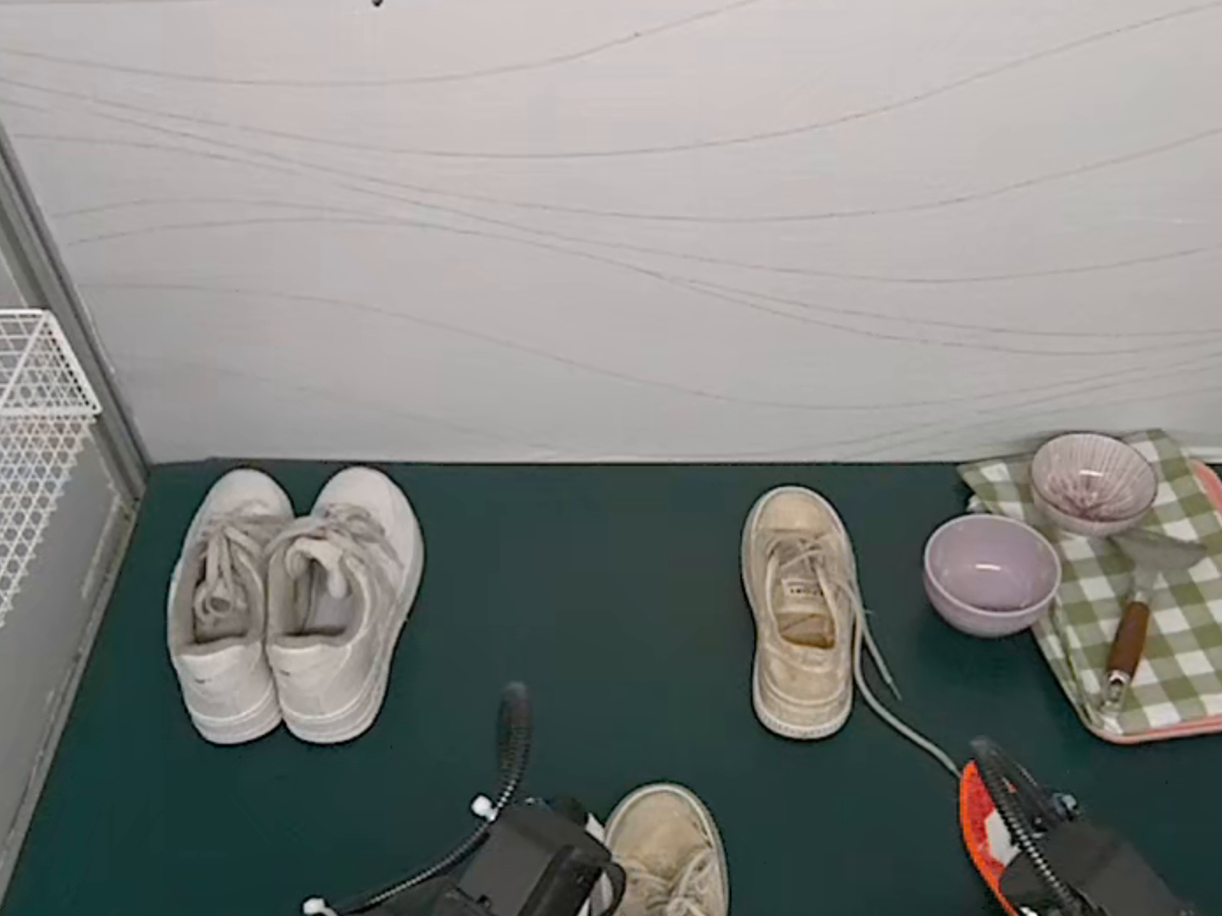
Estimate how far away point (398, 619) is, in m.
1.109
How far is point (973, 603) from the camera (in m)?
1.070
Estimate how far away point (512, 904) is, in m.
0.652
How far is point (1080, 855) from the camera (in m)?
0.620
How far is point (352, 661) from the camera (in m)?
1.004
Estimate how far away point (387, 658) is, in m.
1.088
